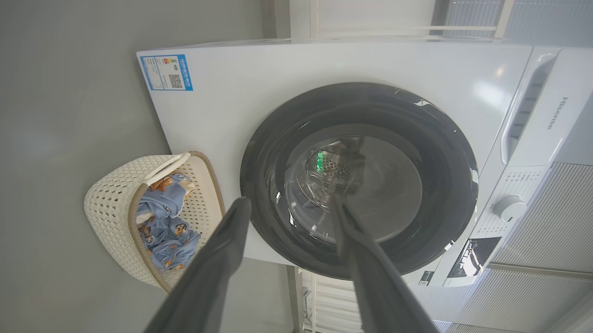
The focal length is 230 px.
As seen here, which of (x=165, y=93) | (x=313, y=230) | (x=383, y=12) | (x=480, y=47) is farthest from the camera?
(x=383, y=12)

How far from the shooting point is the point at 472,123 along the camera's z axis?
0.366 meters

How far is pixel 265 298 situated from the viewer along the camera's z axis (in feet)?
4.470

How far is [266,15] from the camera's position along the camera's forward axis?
0.852m

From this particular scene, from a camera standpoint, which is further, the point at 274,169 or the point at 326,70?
the point at 274,169

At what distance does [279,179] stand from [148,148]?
310 millimetres

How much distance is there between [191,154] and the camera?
1.530 feet

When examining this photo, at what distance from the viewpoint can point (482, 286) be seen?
68.09 inches

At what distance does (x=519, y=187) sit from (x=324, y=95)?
398 millimetres

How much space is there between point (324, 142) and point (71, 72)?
45.2cm

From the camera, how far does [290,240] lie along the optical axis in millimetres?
568

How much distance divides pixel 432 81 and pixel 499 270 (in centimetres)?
204.3

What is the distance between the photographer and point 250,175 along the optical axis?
0.489m

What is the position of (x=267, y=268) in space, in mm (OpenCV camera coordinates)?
(-164, 651, 1381)

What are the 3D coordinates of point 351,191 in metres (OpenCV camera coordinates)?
(0.135, 0.073, 0.549)

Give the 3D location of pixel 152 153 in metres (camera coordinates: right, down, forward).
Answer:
(-0.330, -0.017, 0.534)

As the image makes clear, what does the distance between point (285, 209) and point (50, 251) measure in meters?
0.414

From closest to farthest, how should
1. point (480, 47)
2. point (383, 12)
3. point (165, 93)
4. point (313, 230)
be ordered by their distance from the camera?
1. point (480, 47)
2. point (165, 93)
3. point (313, 230)
4. point (383, 12)

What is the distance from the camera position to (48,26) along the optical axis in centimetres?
32.4

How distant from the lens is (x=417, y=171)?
0.455 metres

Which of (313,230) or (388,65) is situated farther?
(313,230)

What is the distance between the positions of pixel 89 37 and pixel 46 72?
102mm

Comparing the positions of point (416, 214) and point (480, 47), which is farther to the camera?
point (416, 214)
